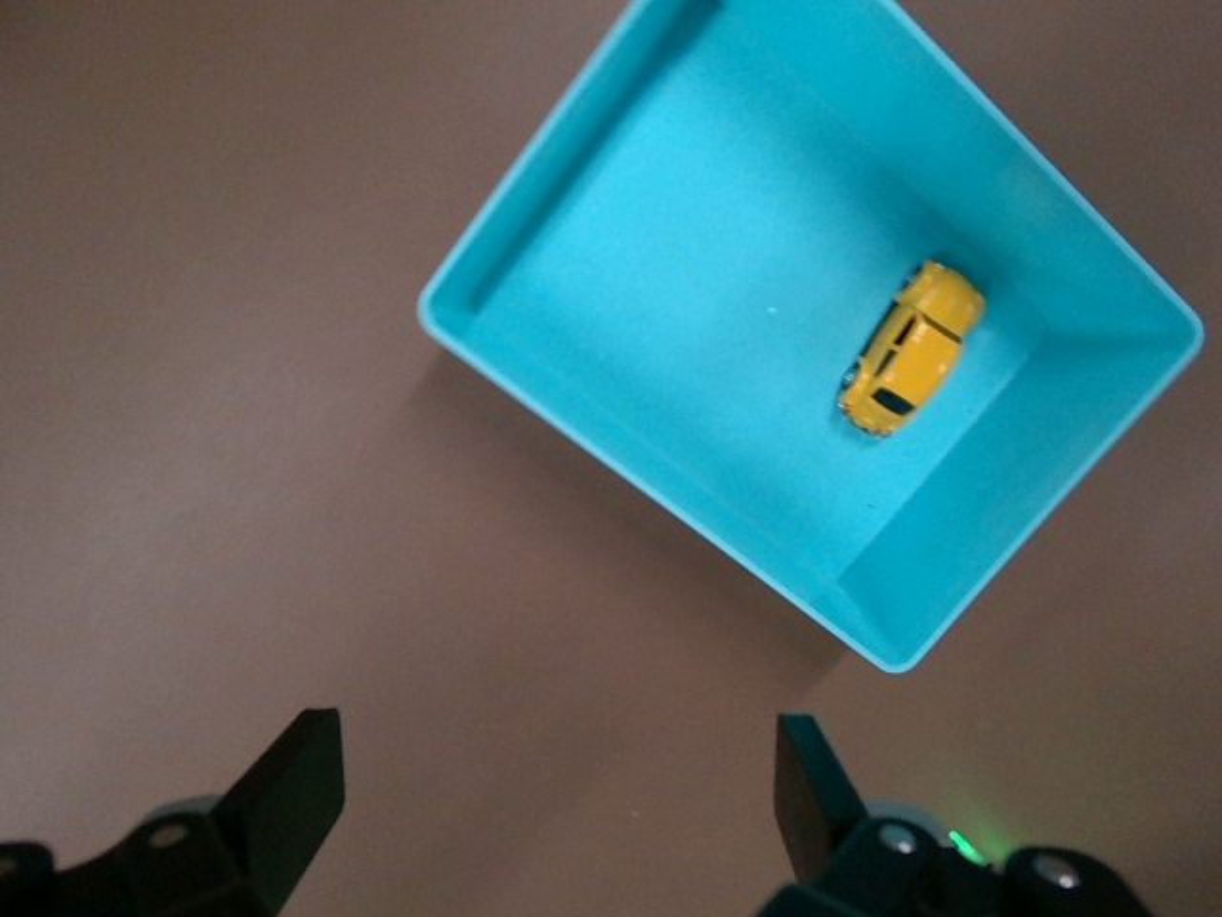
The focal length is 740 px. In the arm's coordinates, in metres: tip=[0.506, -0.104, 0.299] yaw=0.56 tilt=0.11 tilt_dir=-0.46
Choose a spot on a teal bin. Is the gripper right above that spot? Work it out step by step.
Teal bin: at (673, 281)
Spot straight below the gripper: (565, 457)
Gap right in the picture ≈ 0.066 m
Gap up in the picture ≈ 0.106 m
Picture right, in the arm's axes = (cos(yaw), sin(yaw)) = (cos(0.56), sin(0.56)) = (0.847, 0.531)
Picture up, in the arm's axes = (-sin(yaw), cos(yaw)) = (-0.531, 0.847)
Move = gap right · picture right + gap up · picture up = 0.066 · (0.847, 0.531) + 0.106 · (-0.531, 0.847) = (0.000, 0.125) m
Goal = tip + move = (0.506, -0.104) + (0.000, 0.125) = (0.506, 0.021) m
Length of the move = √(0.000² + 0.125²) = 0.125 m
Lined up (within 0.02 m)? 0.125 ≥ 0.02, so no
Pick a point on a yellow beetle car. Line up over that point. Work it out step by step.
Yellow beetle car: at (909, 354)
Spot straight below the gripper: (565, 457)
Gap right in the picture ≈ 0.202 m
Gap up in the picture ≈ 0.062 m
Picture right, in the arm's axes = (cos(yaw), sin(yaw)) = (cos(0.56), sin(0.56)) = (0.847, 0.531)
Picture up, in the arm's axes = (-sin(yaw), cos(yaw)) = (-0.531, 0.847)
Move = gap right · picture right + gap up · picture up = 0.202 · (0.847, 0.531) + 0.062 · (-0.531, 0.847) = (0.138, 0.160) m
Goal = tip + move = (0.506, -0.104) + (0.138, 0.160) = (0.644, 0.056) m
Length of the move = √(0.138² + 0.160²) = 0.211 m
Lined up already (within 0.02 m)? 0.211 ≥ 0.02, so no
